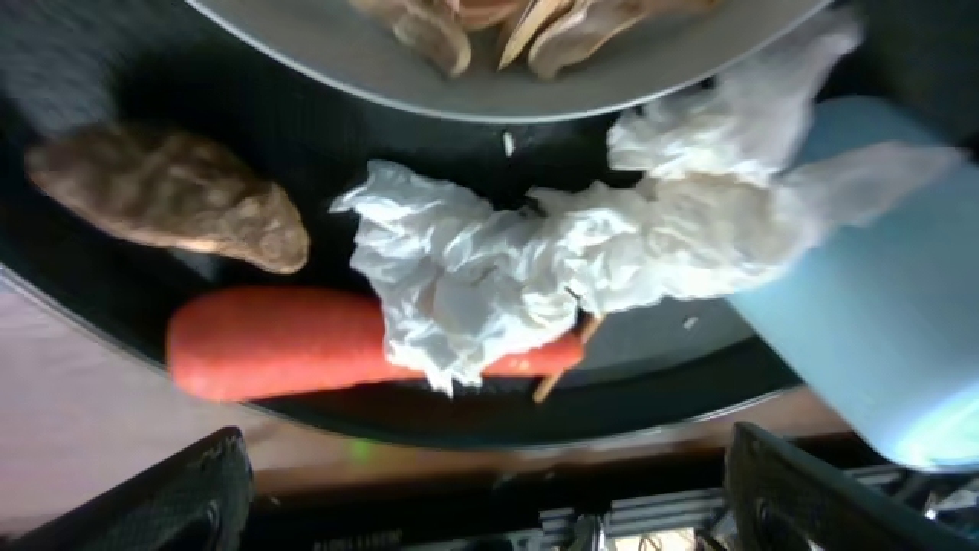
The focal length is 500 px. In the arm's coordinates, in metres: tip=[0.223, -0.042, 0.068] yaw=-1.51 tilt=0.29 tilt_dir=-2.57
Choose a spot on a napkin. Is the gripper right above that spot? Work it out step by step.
Napkin: at (505, 267)
Going straight down, the gripper lands at: (460, 256)
Offset right in the image: about 0.013 m
Offset up in the image: about -0.005 m
Image right, in the arm's axes = (cos(yaw), sin(yaw)) = (cos(-1.51), sin(-1.51)) = (0.061, -0.998)
Image up, in the arm's axes = (-sin(yaw), cos(yaw)) = (0.998, 0.061)
Move = offset right * image right + offset up * image up = 0.013 * (0.061, -0.998) + (-0.005) * (0.998, 0.061) = (-0.004, -0.013) m
Target = tip + move = (0.223, -0.042) + (-0.004, -0.013) = (0.219, -0.055) m
Length of the move = sqrt((-0.004)^2 + (-0.013)^2) = 0.014 m
Lined up (within 0.02 m)? 0.014 < 0.02, so yes
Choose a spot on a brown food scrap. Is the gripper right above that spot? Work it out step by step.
Brown food scrap: at (170, 189)
Going straight down, the gripper lands at: (460, 256)
Offset right in the image: about -0.065 m
Offset up in the image: about 0.030 m
Image right, in the arm's axes = (cos(yaw), sin(yaw)) = (cos(-1.51), sin(-1.51)) = (0.061, -0.998)
Image up, in the arm's axes = (-sin(yaw), cos(yaw)) = (0.998, 0.061)
Move = offset right * image right + offset up * image up = -0.065 * (0.061, -0.998) + 0.030 * (0.998, 0.061) = (0.026, 0.067) m
Target = tip + move = (0.223, -0.042) + (0.026, 0.067) = (0.249, 0.025) m
Length of the move = sqrt(0.026^2 + 0.067^2) = 0.072 m
Lined up (within 0.02 m)? 0.072 >= 0.02, so no
